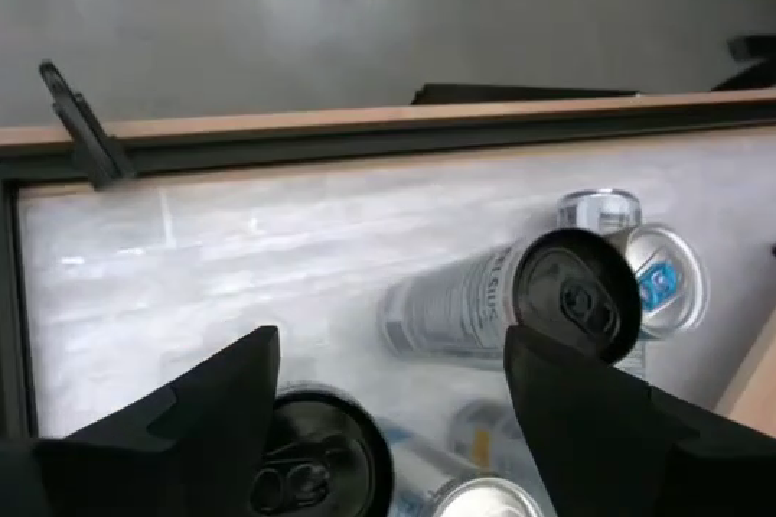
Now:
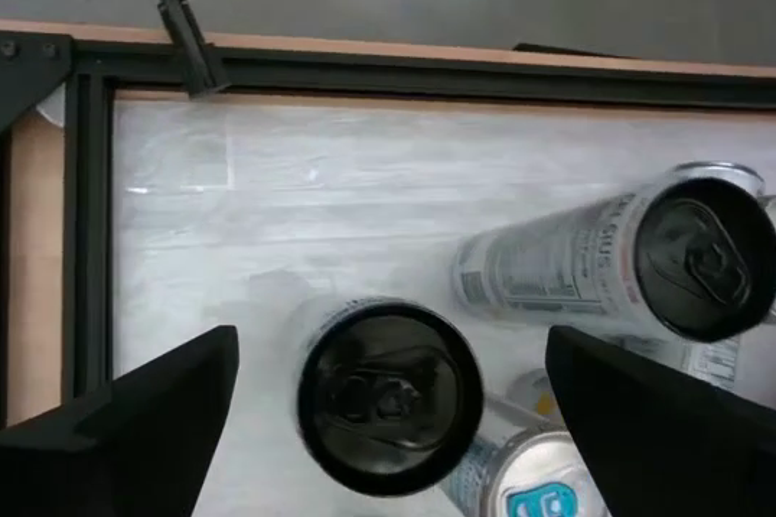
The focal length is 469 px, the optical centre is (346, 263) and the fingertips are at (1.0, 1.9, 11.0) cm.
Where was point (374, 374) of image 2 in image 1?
[286, 464]
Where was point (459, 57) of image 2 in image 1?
[353, 119]
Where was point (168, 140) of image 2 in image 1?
[82, 230]
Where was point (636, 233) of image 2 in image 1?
[513, 286]
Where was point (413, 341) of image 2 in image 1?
[319, 425]
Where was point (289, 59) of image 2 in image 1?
[193, 142]
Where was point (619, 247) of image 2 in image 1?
[501, 300]
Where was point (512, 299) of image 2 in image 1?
[430, 346]
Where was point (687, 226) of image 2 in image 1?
[557, 272]
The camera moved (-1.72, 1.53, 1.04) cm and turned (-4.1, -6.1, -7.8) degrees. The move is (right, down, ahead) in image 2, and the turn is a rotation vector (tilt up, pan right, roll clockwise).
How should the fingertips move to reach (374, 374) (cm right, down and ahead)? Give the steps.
Match in image 1: (286, 464)
Lens distortion: small
Corrected for the turn = (286, 464) rotated by (4.1, 6.1, 7.8) degrees = (314, 417)
Parallax in x = 314 - 374 = -60 px
Pixels from centre = 314 - 346 = -32 px
Depth = (focal length * move right - pixels from centre * move ahead) / parallax = (469 * (-1.72) - (-32) * 1.04) / (-60) = (-806.68 - (-33.28)) / (-60) = -773.4 / (-60) = 12.9 cm
Right of the camera = (x - centre x) * depth / focal length = (374 - 346) * 12.9 / 469 = 0.8 cm
Down from the camera = (y - centre y) * depth / focal length = (374 - 263) * 12.9 / 469 = 3.1 cm
From the fingertips = (right, down, depth) - fingertips = (0.8, 3.1, 12.9) - (1.0, 1.9, 11.0) = (-0.2, 1.2, 1.9) cm
Between the fingers? maybe
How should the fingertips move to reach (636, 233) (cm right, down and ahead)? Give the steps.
Match in image 1: (513, 286)
Lens distortion: small
Corrected for the turn = (513, 286) rotated by (4.1, 6.1, 7.8) degrees = (568, 280)
Parallax in x = 568 - 636 = -68 px
Pixels from centre = 568 - 346 = 222 px
Depth = (focal length * move right - pixels from centre * move ahead) / parallax = (469 * (-1.72) - 222 * 1.04) / (-68) = (-806.68 - 230.88) / (-68) = -1037.56 / (-68) = 15.3 cm
Right of the camera = (x - centre x) * depth / focal length = (636 - 346) * 15.3 / 469 = 9.5 cm
Down from the camera = (y - centre y) * depth / focal length = (233 - 263) * 15.3 / 469 = -1.0 cm
From the fingertips = (right, down, depth) - fingertips = (9.5, -1.0, 15.3) - (1.0, 1.9, 11.0) = (8.5, -2.9, 4.3) cm
Between the fingers? no
